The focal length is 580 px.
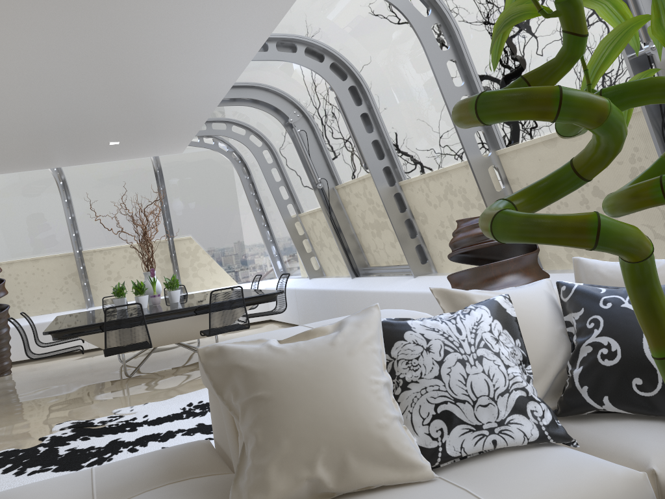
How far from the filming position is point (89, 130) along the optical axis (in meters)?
6.66

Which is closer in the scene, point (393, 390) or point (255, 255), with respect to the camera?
point (393, 390)

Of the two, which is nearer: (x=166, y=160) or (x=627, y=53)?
(x=627, y=53)

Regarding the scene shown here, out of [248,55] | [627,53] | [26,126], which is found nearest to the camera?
[627,53]

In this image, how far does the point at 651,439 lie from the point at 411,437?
2.29 ft

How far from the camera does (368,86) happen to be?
5.83m

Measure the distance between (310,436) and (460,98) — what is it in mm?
3554

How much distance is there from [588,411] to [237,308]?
201 inches

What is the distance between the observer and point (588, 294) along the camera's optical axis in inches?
81.2

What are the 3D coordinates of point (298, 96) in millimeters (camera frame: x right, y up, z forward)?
(-413, 1854, 6980)

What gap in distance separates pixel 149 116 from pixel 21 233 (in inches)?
187

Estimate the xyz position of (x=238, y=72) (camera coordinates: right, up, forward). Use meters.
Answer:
(-0.88, 1.65, 5.36)

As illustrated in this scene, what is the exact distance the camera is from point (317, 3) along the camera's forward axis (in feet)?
16.2

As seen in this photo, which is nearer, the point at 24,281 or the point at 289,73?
the point at 289,73

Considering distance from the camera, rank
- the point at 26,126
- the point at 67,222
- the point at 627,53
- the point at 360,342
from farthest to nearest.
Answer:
the point at 67,222
the point at 26,126
the point at 627,53
the point at 360,342

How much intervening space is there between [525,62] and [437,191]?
1.66m

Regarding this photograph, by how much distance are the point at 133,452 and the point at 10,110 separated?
11.8 ft

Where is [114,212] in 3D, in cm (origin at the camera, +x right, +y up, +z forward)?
(-375, 63, 992)

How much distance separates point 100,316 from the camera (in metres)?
6.63

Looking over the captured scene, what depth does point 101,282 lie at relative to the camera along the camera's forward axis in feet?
33.2

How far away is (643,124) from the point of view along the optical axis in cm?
341

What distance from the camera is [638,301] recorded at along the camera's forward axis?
1.17ft

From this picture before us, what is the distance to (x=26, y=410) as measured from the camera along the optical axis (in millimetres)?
5712
